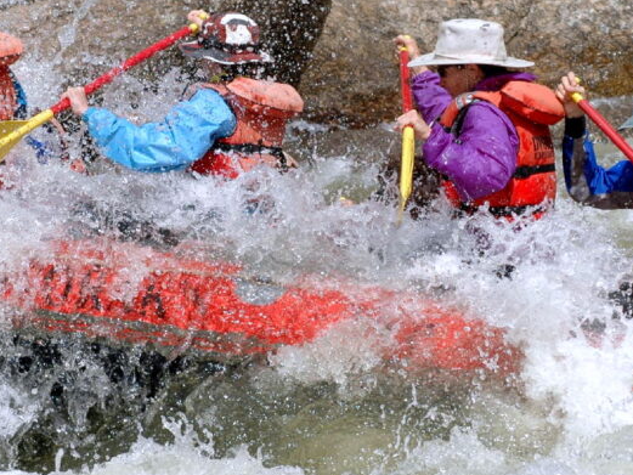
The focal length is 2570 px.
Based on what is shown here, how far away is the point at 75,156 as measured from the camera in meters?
11.6

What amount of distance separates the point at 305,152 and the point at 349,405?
269 inches

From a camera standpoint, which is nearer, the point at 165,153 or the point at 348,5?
the point at 165,153

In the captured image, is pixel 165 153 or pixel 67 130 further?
pixel 67 130

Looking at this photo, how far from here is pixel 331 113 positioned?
54.7ft

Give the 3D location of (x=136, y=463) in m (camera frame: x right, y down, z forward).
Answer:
(-0.66, 0.82, 9.38)

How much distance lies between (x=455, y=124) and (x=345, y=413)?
126 cm

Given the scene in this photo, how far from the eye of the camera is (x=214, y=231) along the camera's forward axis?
10337 millimetres

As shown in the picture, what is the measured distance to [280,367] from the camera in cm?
949

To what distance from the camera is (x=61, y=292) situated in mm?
9636

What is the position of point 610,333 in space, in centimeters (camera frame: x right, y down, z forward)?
(105, 34, 924)

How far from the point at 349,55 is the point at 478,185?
23.3 ft

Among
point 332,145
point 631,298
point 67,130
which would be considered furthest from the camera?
point 332,145

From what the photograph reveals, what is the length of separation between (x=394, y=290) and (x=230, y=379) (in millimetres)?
702

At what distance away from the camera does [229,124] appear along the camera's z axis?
34.1 ft

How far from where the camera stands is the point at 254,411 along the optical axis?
9676 millimetres

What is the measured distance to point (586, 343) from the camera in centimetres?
922

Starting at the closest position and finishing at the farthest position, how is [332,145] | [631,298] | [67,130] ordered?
[631,298] < [67,130] < [332,145]

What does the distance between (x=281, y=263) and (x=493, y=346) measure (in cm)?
109

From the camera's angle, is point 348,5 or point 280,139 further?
point 348,5

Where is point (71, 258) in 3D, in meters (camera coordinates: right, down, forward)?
(-0.94, 0.08, 9.81)

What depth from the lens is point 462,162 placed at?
9644mm

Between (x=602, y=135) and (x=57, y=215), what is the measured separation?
732 cm
